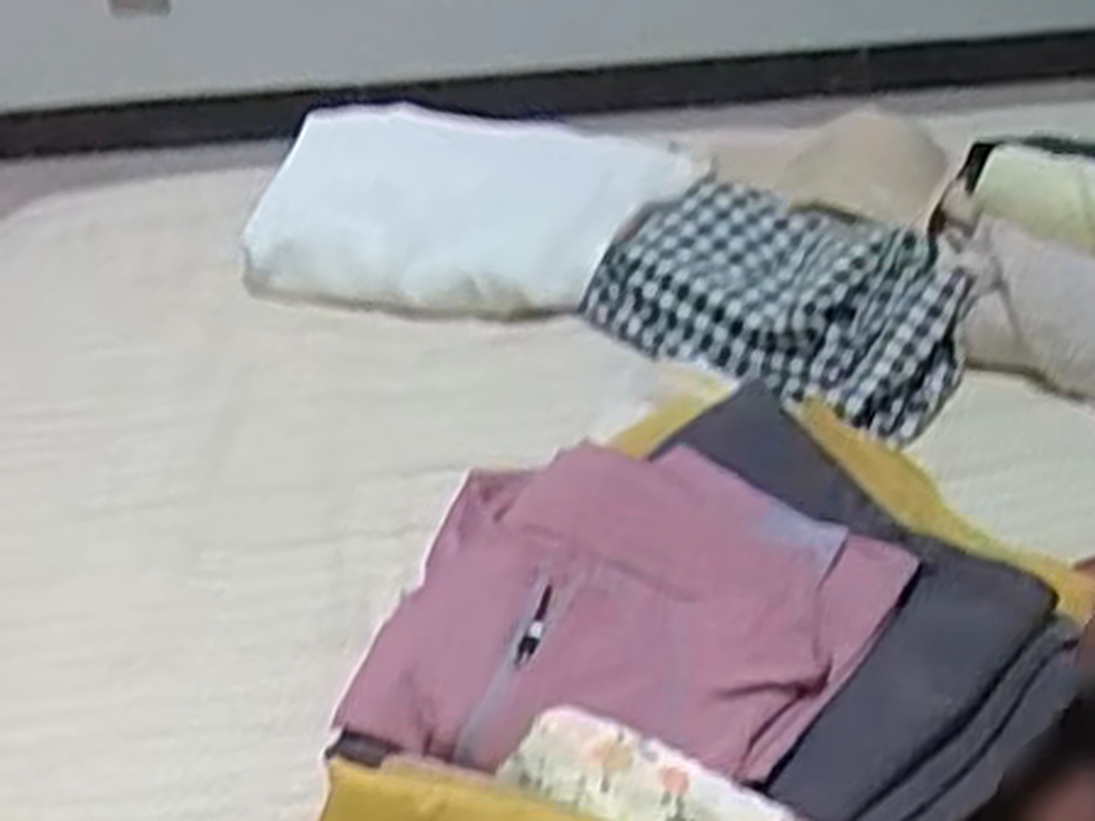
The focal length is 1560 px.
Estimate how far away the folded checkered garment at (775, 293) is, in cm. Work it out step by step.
Opposite edges: (608, 247), (962, 370)
Actual size ≈ 24.2 cm
Size in pixels = √((962 - 608)² + (370 - 247)²) = 375 px
Depth = focal length · actual size / size in pixels = 1560 · 24.2 / 375 = 100.7 cm
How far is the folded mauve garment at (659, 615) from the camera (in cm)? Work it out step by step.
Opposite edges: (392, 611), (892, 611)
Actual size ≈ 23.1 cm
Size in pixels = 892 - 392 = 500 px
Depth = focal length · actual size / size in pixels = 1560 · 23.1 / 500 = 72.1 cm
